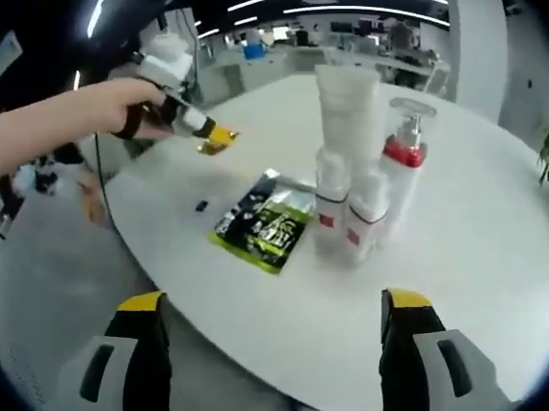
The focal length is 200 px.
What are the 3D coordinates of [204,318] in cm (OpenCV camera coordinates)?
(-7.8, 12.6, 19.4)

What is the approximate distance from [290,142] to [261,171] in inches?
4.46

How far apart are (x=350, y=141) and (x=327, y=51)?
1.950 metres

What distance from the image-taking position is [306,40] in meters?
3.280

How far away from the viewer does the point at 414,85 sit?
2.108m

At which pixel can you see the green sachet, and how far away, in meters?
[266, 226], 0.270 meters

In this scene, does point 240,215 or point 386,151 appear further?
point 240,215

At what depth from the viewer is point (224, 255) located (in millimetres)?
251

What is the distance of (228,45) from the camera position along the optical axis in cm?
344.2

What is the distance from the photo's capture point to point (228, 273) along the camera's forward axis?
23.2 cm

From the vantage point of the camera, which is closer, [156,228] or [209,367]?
[209,367]

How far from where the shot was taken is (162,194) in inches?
14.54

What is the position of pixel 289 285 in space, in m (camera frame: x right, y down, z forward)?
(0.016, 0.088, 0.212)

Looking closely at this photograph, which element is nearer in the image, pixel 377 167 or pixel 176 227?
pixel 377 167

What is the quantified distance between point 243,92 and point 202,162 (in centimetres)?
306.6

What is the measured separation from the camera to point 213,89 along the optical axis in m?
3.072

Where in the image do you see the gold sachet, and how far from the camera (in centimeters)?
(210, 146), 32.3 centimeters

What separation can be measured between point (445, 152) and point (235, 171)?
1.577 feet

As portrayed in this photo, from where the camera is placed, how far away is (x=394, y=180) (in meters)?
0.158
